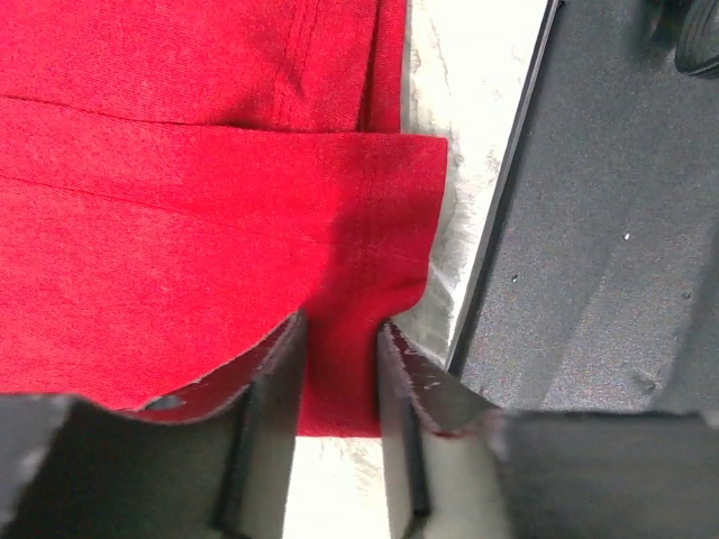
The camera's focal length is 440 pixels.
The photo places the point at (x=593, y=60) at a depth of 130 mm.
From the lens, the point at (x=406, y=210) is about 138 mm away.
Straight-line distance, the point at (x=602, y=224) to the point at (x=553, y=173): 22 mm.
The depth of the point at (x=290, y=111) is 135 mm.
The range from the camera to the point at (x=602, y=224) is 138 mm.
The point at (x=290, y=111) lies at a distance from the point at (x=706, y=409) of about 166 mm.
